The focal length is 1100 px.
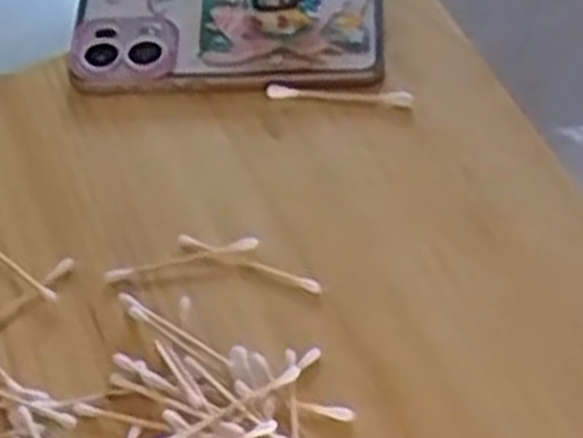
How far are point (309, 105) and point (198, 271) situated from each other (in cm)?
11.1

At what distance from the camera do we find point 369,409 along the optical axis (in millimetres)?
459

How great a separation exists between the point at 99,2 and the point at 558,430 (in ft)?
1.091

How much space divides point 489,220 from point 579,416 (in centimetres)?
10.2

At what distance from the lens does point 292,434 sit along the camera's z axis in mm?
450

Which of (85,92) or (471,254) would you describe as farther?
(85,92)

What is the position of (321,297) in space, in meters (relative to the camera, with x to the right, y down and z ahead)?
(0.014, 0.035, 0.493)

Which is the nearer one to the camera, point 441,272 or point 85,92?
point 441,272

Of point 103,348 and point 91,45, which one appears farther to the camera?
point 91,45

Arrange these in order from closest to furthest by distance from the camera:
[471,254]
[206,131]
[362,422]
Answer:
[362,422]
[471,254]
[206,131]

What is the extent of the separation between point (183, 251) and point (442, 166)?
131 mm

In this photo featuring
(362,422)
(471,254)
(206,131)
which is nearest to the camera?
(362,422)

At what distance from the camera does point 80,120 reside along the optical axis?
22.17 inches

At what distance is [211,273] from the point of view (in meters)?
0.501

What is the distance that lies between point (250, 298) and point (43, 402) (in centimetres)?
10.0

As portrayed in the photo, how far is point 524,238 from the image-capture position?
505mm

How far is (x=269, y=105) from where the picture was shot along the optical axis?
56.1 centimetres

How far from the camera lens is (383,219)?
512 mm

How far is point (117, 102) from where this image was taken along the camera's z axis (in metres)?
0.566

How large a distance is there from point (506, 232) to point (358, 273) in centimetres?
7.2

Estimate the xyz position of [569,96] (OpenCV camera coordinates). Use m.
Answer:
(0.416, -0.182, 1.637)

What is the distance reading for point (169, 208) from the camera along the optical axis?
0.527m

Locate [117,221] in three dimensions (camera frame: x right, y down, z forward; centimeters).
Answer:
(-8.3, 0.1, 52.6)
